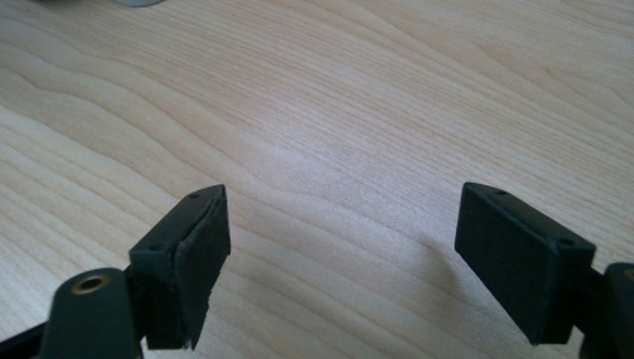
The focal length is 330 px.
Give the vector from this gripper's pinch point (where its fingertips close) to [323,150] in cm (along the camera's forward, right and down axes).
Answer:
(2.1, -0.6, -1.8)

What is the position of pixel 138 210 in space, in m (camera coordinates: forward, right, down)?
(0.124, -0.068, 0.012)

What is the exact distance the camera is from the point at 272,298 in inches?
4.22

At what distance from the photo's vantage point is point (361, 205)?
0.397ft

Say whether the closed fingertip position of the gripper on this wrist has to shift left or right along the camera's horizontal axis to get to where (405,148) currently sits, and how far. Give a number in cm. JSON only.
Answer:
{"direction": "right", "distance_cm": 2.7}

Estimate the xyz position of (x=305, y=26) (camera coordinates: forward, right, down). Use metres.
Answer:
(0.169, -0.006, -0.080)

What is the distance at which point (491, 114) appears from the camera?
5.42 inches

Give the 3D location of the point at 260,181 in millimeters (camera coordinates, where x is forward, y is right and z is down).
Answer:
(127, -22, 1)

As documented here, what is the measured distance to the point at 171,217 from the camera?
0.075 meters

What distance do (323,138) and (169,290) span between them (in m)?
0.089

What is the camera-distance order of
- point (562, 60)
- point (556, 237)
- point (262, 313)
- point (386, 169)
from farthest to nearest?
point (562, 60)
point (386, 169)
point (262, 313)
point (556, 237)

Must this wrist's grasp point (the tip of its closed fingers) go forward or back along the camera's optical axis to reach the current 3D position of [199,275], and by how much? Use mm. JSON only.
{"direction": "back", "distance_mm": 40}

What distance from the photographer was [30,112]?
15.0cm

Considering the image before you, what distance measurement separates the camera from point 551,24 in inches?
6.34

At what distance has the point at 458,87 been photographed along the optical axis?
145mm

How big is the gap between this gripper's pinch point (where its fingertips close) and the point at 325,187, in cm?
1.4

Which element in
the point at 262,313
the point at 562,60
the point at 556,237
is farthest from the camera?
the point at 562,60

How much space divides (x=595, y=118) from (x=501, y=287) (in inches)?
4.15

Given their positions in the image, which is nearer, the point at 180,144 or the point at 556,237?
the point at 556,237

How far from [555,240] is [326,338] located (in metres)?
0.069

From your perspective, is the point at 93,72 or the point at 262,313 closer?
the point at 262,313

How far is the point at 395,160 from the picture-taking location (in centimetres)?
12.9

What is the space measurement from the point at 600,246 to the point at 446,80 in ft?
0.283

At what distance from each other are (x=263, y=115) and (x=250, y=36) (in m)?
0.053

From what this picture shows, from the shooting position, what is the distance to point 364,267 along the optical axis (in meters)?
0.110

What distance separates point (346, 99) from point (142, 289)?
0.111m

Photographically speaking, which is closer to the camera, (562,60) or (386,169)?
(386,169)
